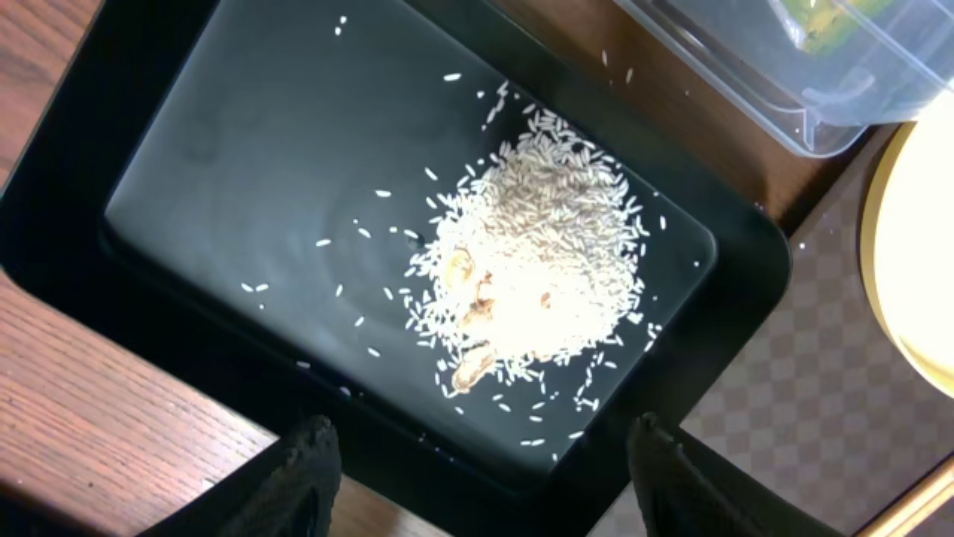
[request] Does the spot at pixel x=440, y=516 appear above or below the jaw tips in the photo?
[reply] below
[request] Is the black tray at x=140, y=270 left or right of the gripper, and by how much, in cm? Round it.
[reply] left by 16
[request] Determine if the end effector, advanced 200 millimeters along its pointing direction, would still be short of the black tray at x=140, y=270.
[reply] no
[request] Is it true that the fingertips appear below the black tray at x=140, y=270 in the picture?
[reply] yes
